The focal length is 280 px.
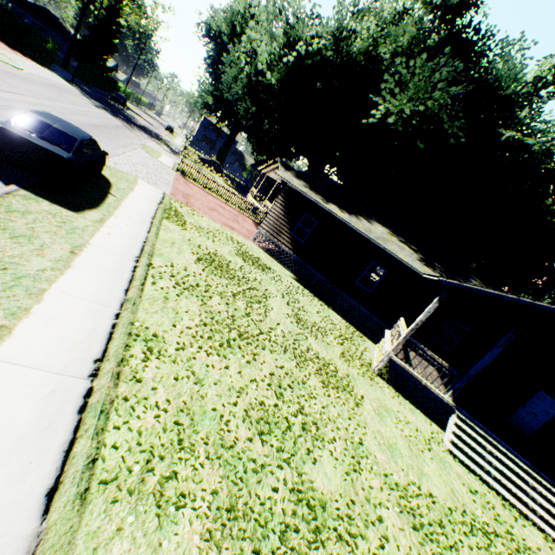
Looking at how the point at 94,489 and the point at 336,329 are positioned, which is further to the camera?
the point at 336,329

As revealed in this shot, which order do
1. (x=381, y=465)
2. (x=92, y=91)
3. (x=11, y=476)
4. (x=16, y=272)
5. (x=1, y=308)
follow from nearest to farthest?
(x=11, y=476), (x=1, y=308), (x=16, y=272), (x=381, y=465), (x=92, y=91)

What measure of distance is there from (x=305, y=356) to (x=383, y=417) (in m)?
3.00

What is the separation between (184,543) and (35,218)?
6996mm

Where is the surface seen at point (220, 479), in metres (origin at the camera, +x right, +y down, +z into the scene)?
(-0.81, 2.88, 3.94)

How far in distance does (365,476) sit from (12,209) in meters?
9.54

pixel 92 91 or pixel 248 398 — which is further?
pixel 92 91

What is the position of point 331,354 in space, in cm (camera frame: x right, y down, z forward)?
(202, 287, 1037)

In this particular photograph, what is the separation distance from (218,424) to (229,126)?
70.6m

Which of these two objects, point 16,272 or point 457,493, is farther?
point 457,493

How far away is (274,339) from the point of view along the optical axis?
861 centimetres

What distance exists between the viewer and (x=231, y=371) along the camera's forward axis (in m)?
6.09

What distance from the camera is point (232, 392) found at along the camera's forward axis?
5559mm

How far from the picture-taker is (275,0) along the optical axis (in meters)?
17.5

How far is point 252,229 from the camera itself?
899 inches

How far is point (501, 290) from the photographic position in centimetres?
1773

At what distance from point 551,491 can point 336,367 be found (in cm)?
851

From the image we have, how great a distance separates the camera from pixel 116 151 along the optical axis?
1720 cm

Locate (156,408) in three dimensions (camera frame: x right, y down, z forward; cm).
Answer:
(-187, 202, 429)

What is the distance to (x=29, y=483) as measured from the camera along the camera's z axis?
270 centimetres

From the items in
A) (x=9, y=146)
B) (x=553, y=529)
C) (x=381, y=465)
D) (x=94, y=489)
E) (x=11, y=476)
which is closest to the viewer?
(x=11, y=476)

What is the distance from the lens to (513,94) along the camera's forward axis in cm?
1702

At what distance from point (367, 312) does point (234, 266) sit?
8424 millimetres
